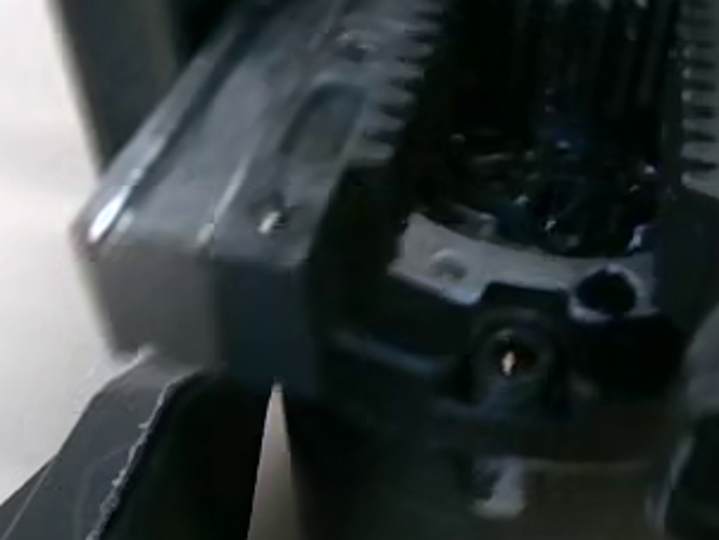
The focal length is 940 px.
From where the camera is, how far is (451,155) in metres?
0.071

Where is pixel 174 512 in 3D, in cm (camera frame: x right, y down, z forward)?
(-1.4, 1.8, 7.5)

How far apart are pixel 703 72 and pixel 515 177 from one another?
0.017 m

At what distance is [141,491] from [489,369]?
0.091 feet

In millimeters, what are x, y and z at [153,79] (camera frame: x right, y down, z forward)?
(-14, -13, 68)

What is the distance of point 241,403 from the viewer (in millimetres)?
89

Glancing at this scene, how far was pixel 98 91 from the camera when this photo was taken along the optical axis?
70 mm

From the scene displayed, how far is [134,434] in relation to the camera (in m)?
0.074

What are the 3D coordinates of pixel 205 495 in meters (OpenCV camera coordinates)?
(-0.012, 0.019, 0.082)

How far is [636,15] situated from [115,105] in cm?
3.7

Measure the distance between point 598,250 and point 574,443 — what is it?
1.4 centimetres

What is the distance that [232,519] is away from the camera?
0.288ft

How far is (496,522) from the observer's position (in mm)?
72

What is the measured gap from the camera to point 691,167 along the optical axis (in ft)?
0.172

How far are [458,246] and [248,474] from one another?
0.042m

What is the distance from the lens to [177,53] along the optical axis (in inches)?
2.59

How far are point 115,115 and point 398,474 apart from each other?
3.3cm

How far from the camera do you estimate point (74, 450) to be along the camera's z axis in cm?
7.3
